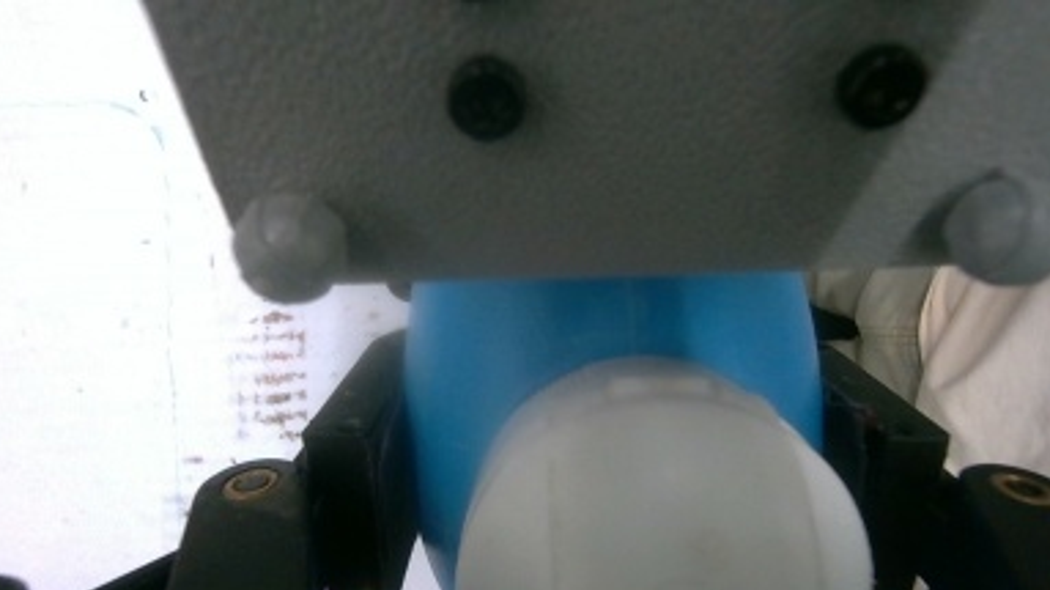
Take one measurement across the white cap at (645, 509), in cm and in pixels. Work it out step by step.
True size ≈ 3.7 cm
Edges: (470, 509), (853, 509)
Size in pixels = 853 − 470 = 383 px
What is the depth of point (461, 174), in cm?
6.5
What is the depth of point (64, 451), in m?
0.337
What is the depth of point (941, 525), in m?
0.070
